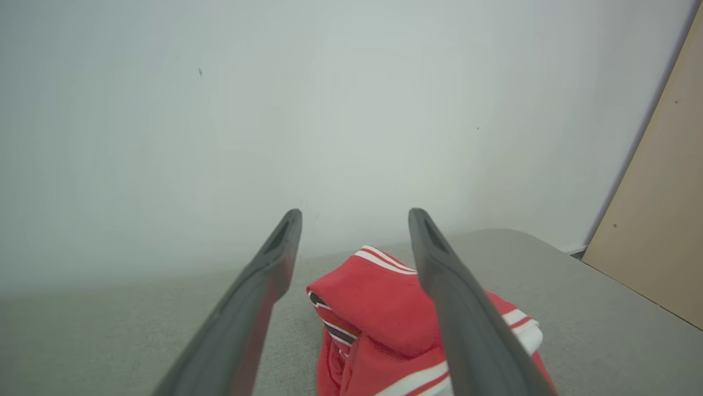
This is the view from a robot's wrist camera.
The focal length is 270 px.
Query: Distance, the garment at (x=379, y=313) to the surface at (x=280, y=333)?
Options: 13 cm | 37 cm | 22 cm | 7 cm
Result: 13 cm
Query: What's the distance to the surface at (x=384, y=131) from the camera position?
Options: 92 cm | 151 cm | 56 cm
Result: 56 cm
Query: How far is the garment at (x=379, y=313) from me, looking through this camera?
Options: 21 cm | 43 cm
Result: 21 cm
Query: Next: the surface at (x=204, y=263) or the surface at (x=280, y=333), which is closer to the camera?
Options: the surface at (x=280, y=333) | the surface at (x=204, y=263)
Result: the surface at (x=280, y=333)
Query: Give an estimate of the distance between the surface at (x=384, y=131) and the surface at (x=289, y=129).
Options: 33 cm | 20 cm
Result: 20 cm
